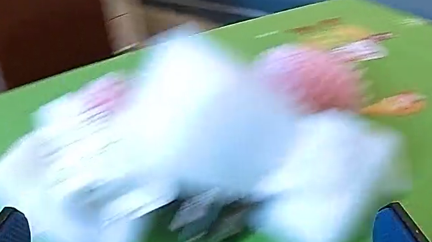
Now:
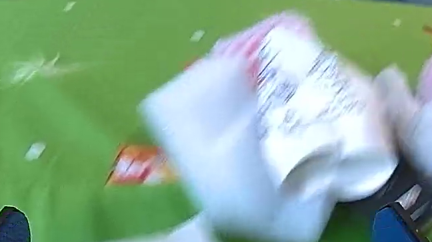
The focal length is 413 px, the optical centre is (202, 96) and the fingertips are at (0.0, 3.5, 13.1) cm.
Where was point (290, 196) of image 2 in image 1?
[98, 224]
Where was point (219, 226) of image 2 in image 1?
out of view
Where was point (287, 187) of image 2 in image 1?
[89, 220]
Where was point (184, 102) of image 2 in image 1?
[6, 172]
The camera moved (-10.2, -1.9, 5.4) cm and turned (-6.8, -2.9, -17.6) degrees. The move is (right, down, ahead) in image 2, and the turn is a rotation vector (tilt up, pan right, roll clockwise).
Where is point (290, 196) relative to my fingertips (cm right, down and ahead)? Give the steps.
In image 1: (98, 224)
Lens distortion: significant, but it mostly cancels in the depth
Corrected for the turn = (98, 224) rotated by (6.8, 2.9, 17.6) degrees = (97, 139)
Disparity in x = 97 − 290 = -193 px
Pixels from centre = 97 − 202 = -105 px
Depth = (focal length × move right − pixels from centre × move ahead) ÷ disparity = (413 × (-10.2) − (-105) × 5.4) ÷ (-193) = (-4212.6 − (-567)) ÷ (-193) = -3645.6 ÷ (-193) = 18.9 cm
Right of the camera ≈ 4.2 cm
Down from the camera ≈ 4.7 cm
Offset = (right, down, depth) − fingertips = (4.2, 4.7, 18.9) − (0.0, 3.5, 13.1) = (4.2, 1.2, 5.8) cm
Would the fingertips close on that exact spot? no
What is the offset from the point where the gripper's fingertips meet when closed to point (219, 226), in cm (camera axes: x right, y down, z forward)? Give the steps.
In image 1: out of view, so can't triangulate
Depth by eye ≈ 20.6 cm
Right of the camera ≈ 0.8 cm
Down from the camera ≈ 6.7 cm
Offset = (right, down, depth) − fingertips = (0.8, 6.7, 20.6) − (0.0, 3.5, 13.1) = (0.8, 3.2, 7.5) cm
Would the fingertips close on that exact spot? no
